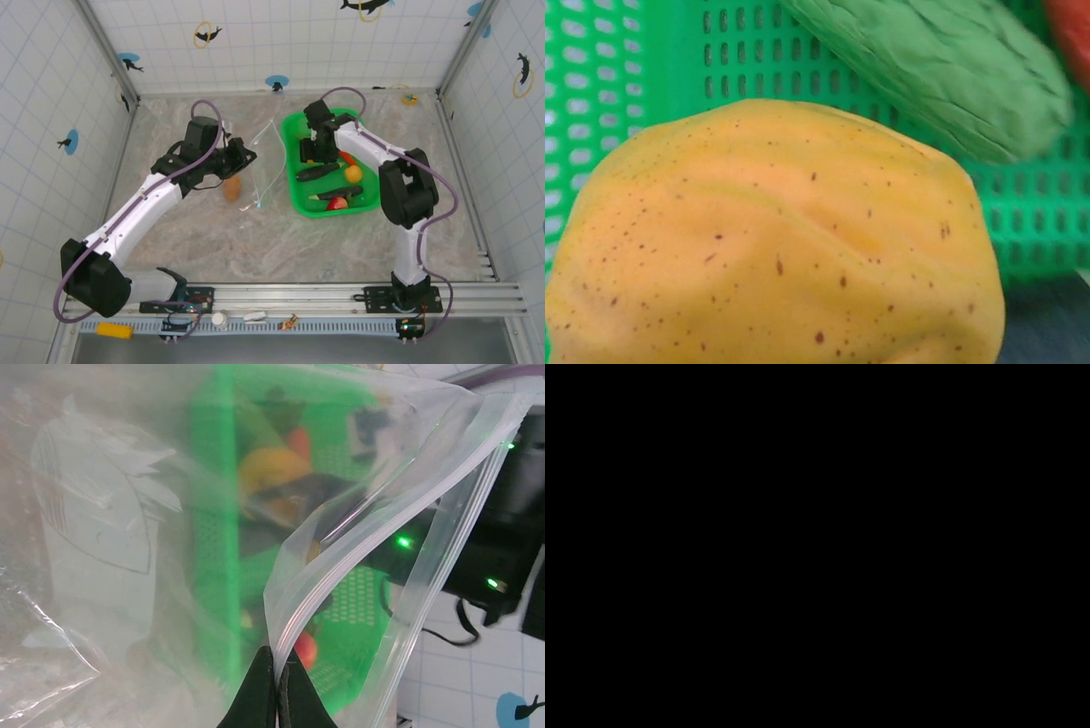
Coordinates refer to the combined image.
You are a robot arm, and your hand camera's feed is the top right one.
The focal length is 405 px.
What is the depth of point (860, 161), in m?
0.06
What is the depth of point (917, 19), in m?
0.10
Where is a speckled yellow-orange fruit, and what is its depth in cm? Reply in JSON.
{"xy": [771, 278], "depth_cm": 5.5}
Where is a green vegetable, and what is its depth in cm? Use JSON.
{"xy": [915, 40], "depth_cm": 9.9}
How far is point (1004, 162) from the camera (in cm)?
10.4
